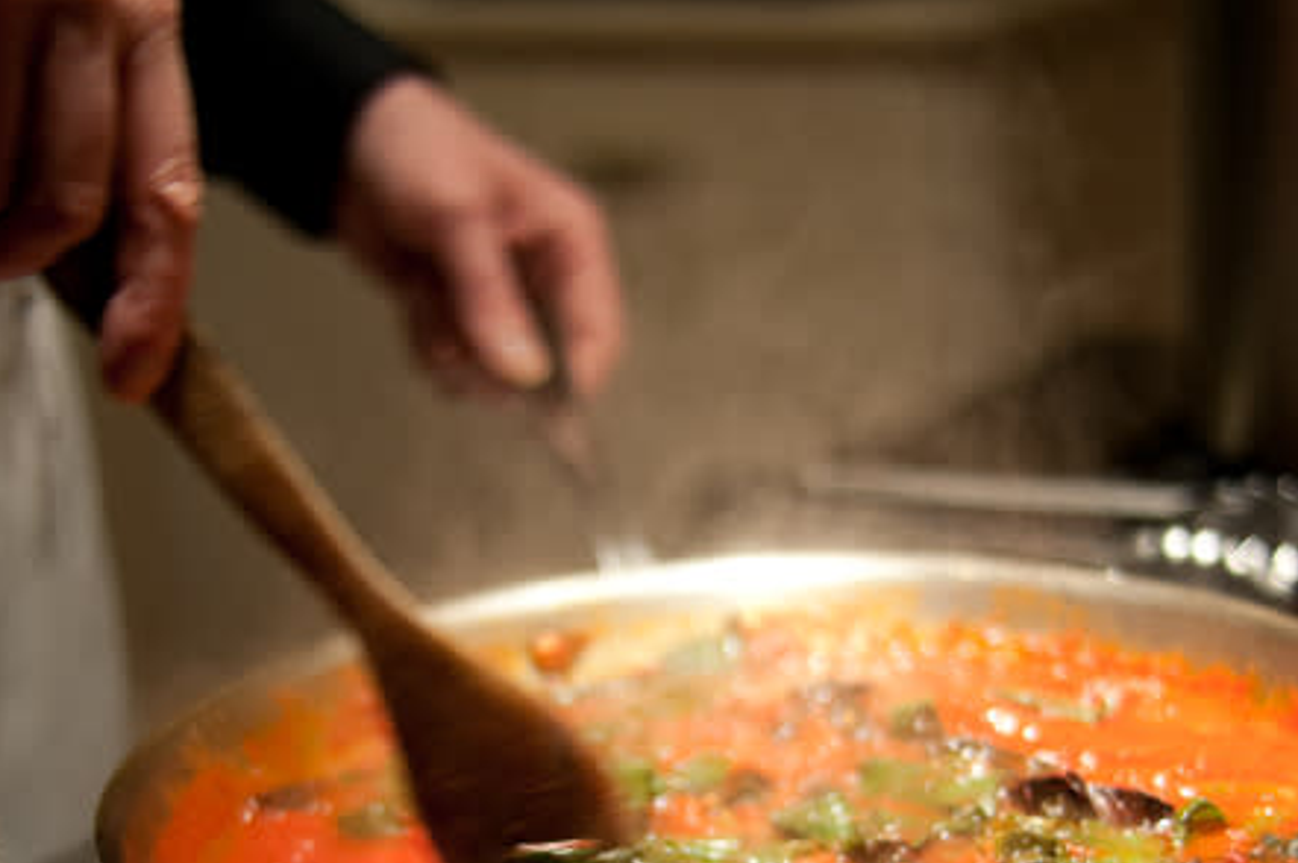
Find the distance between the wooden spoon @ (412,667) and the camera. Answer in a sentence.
In this image, the depth of the wooden spoon @ (412,667) is roughly 26.0 inches.
